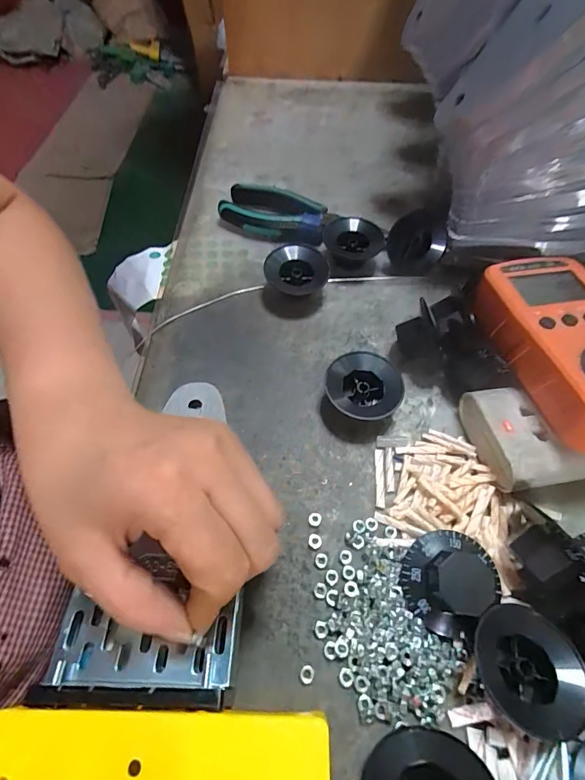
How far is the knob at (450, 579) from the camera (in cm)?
19.8
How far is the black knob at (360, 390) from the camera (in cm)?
26.1
